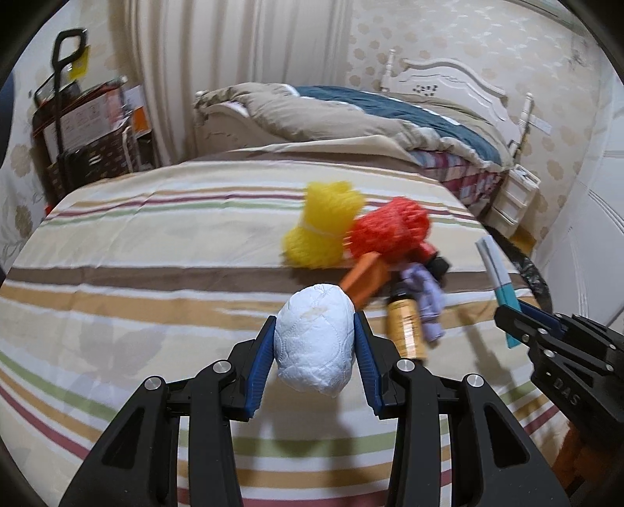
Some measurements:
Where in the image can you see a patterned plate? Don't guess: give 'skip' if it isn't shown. skip
